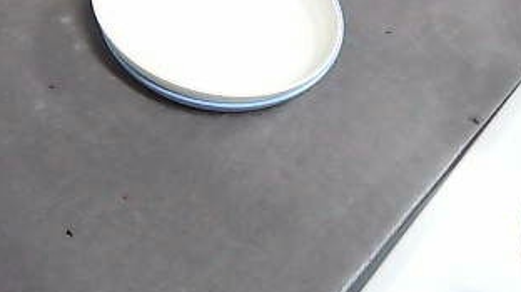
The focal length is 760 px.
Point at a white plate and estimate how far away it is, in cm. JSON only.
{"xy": [219, 12], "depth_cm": 63.3}
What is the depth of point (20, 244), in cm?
48.4
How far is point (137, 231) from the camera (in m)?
0.50
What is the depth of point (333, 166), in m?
0.56
